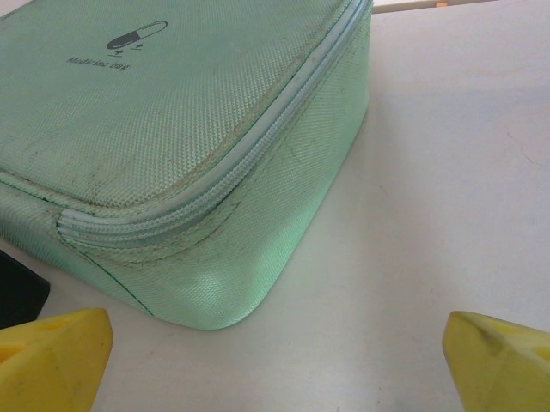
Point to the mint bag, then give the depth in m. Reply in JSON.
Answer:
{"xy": [173, 129], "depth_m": 0.123}

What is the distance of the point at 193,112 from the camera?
126mm

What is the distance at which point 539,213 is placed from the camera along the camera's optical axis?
176 millimetres

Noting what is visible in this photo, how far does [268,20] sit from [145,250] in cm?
12.8

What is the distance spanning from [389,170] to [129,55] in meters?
0.164

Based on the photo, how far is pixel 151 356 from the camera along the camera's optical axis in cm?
16.3

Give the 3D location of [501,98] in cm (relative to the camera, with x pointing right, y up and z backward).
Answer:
(16.2, 7.7, -23.8)

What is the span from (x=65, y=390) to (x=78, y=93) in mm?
136

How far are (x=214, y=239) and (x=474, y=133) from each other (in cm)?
19.2

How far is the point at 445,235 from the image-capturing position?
0.177 metres

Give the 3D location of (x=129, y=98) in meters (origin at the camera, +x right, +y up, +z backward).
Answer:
(-0.062, 0.047, -0.146)

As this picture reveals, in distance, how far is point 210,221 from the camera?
115mm

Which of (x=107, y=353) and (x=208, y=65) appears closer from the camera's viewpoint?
(x=107, y=353)

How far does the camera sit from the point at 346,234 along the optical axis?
0.188 meters

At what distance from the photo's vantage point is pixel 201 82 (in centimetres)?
14.1

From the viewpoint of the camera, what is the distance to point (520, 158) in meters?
0.201

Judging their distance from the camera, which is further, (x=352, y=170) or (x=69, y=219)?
(x=352, y=170)

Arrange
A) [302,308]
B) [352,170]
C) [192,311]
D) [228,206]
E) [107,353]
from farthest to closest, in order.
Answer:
[352,170]
[302,308]
[192,311]
[228,206]
[107,353]
